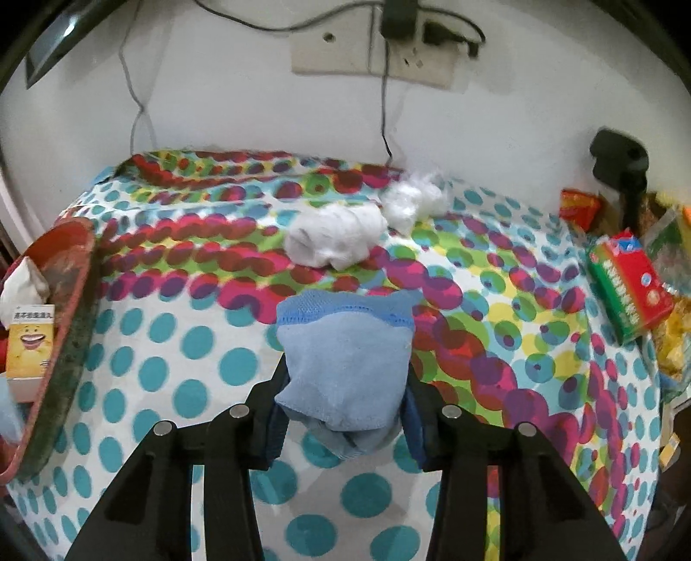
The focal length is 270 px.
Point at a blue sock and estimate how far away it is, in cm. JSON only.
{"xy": [346, 345], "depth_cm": 9.4}
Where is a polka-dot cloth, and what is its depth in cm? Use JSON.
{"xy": [514, 335], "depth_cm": 15.8}
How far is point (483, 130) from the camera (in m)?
0.228
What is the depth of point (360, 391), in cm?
8.6
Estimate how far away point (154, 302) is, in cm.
16.6
